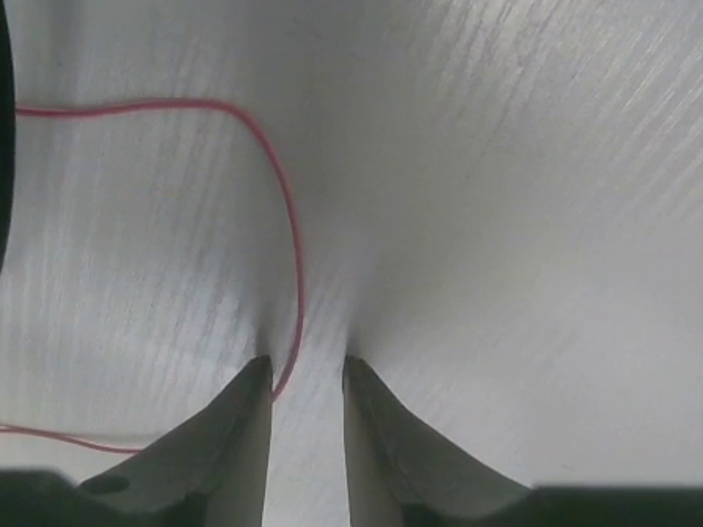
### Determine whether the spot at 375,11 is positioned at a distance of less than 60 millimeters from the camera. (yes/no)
no

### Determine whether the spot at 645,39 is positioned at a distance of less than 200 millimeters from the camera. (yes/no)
yes

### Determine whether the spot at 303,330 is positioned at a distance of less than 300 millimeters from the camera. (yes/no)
yes

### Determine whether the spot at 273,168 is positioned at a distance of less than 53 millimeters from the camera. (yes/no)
no

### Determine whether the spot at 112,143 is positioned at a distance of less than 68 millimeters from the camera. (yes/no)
no

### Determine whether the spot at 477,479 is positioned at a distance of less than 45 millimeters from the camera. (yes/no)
no

